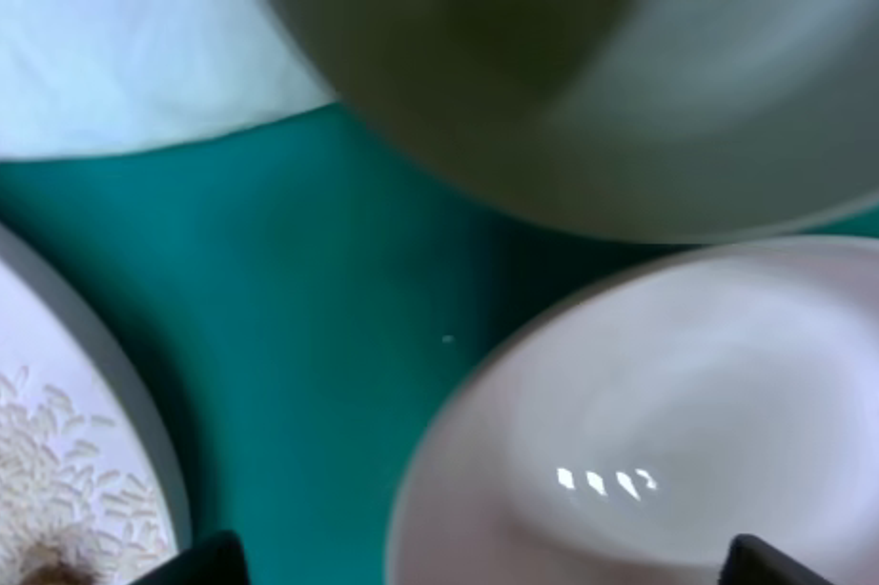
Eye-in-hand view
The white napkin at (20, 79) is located 0.126 m from the end effector's fingertips.
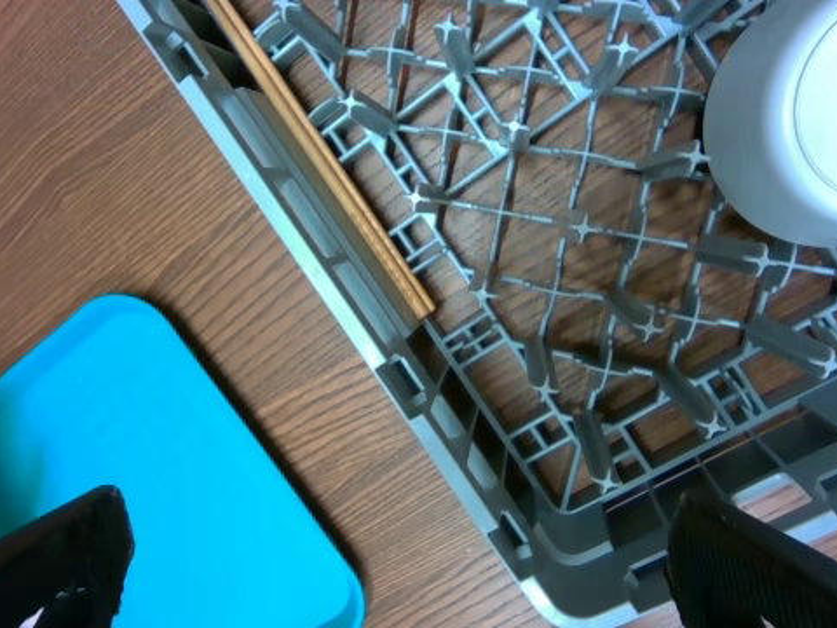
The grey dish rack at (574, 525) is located 0.274 m from the end effector's fingertips.
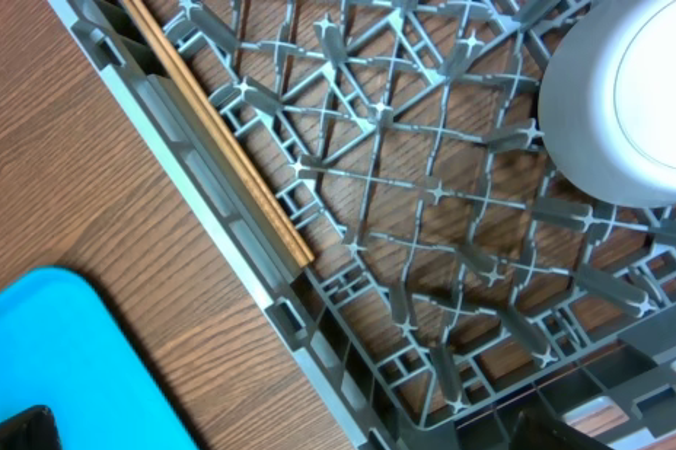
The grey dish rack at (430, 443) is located 0.271 m from the end effector's fingertips.
